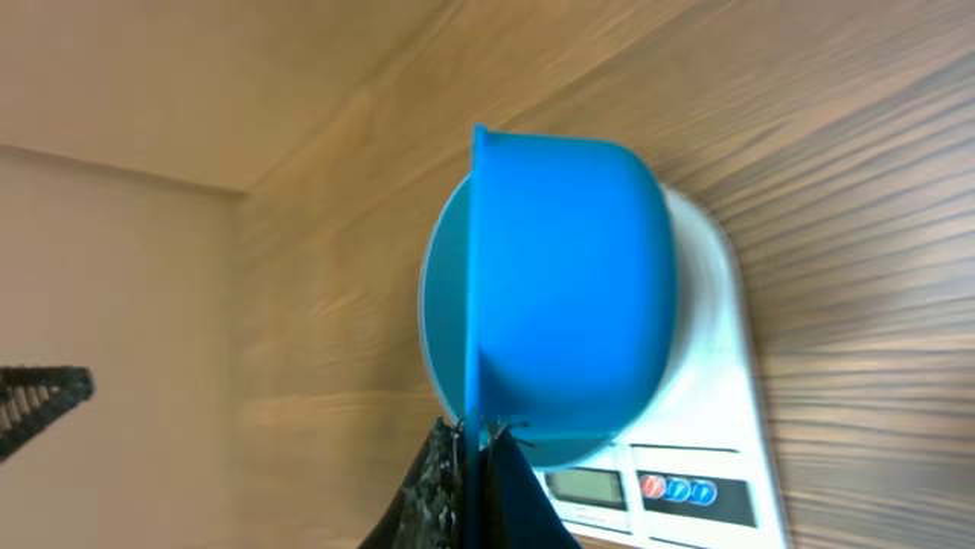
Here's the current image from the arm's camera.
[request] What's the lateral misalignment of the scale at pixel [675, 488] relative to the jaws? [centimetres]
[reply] It's 10.6 cm right.
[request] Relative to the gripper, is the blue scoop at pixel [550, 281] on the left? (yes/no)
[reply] No
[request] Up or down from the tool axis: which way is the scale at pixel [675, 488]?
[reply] In the gripper's own frame, pointing straight at the scale at pixel [675, 488] requires the gripper to move down.
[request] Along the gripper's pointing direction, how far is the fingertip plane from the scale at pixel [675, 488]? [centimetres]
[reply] It's 12.8 cm.
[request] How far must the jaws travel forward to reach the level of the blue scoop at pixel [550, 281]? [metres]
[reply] Around 0.019 m forward.
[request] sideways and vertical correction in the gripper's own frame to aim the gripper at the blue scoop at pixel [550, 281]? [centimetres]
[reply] The gripper should go 1.4 cm right and 2.8 cm up.
